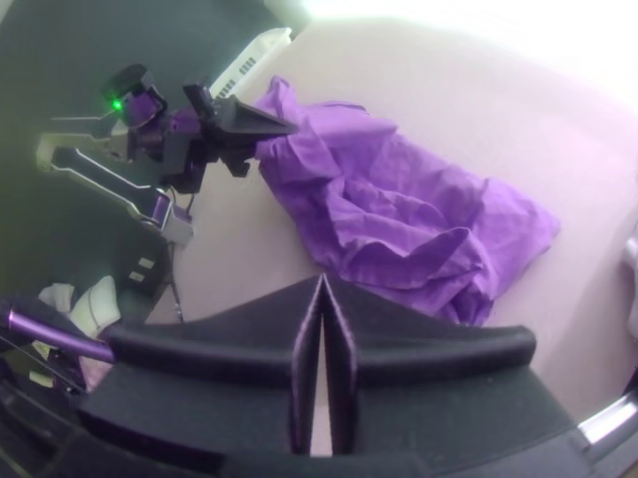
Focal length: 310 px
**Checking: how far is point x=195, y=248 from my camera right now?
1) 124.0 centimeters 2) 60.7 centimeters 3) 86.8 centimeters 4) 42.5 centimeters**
2

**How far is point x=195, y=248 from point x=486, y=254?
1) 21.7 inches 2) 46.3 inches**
1

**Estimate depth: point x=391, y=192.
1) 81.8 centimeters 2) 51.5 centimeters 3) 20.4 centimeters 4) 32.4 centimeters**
4

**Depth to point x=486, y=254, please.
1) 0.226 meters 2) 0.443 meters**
1

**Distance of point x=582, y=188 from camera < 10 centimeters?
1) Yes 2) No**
2

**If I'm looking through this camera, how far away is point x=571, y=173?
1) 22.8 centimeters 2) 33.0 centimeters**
1

